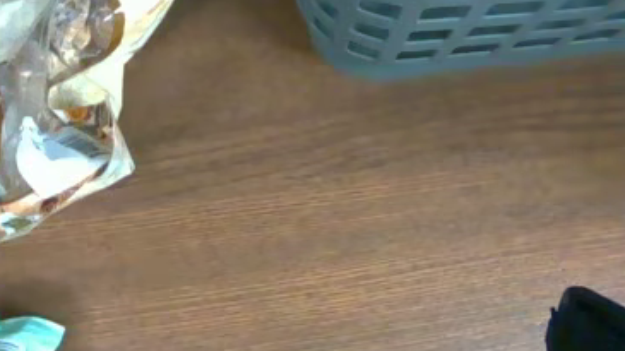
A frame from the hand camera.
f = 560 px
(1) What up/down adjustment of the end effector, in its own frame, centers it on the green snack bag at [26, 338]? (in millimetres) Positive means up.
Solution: -130
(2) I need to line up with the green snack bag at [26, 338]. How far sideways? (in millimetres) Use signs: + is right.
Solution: -119
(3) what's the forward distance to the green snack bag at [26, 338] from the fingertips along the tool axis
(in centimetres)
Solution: 11.8
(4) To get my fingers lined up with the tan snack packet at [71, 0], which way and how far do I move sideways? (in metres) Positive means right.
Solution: -0.112
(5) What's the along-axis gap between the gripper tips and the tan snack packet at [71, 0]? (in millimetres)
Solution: 225
